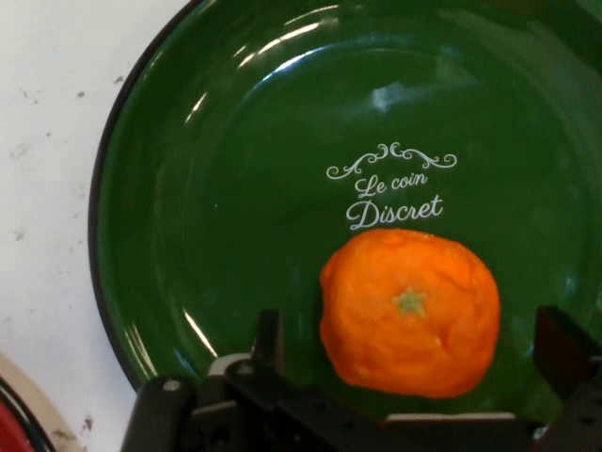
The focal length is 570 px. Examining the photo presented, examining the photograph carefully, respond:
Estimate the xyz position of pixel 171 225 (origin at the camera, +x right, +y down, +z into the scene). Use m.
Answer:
(-0.053, 0.000, 0.234)

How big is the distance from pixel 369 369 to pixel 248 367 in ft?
0.217

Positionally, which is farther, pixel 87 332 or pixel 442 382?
pixel 87 332

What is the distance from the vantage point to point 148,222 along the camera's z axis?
0.754ft

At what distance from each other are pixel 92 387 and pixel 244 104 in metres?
0.132

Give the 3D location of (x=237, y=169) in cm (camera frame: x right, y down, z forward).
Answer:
(-2.7, -2.4, 24.2)

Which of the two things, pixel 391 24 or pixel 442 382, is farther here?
pixel 391 24

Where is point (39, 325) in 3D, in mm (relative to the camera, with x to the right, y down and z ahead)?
(-108, 41, 236)

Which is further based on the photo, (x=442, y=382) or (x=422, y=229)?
(x=422, y=229)

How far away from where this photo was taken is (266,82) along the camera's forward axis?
24.7cm

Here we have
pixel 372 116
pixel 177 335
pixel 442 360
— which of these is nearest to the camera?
pixel 442 360

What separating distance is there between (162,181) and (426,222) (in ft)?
0.362

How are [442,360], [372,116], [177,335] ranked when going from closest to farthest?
1. [442,360]
2. [177,335]
3. [372,116]

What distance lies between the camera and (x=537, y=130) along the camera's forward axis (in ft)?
0.782

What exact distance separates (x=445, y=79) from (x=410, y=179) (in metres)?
0.047

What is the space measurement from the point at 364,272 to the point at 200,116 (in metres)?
0.104

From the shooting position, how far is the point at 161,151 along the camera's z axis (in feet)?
0.773

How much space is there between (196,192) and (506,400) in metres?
0.147

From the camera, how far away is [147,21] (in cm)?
26.3

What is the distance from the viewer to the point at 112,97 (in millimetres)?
256

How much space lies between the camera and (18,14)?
0.267 m

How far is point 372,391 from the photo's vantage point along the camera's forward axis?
8.68 inches

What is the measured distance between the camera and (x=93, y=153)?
0.251 meters
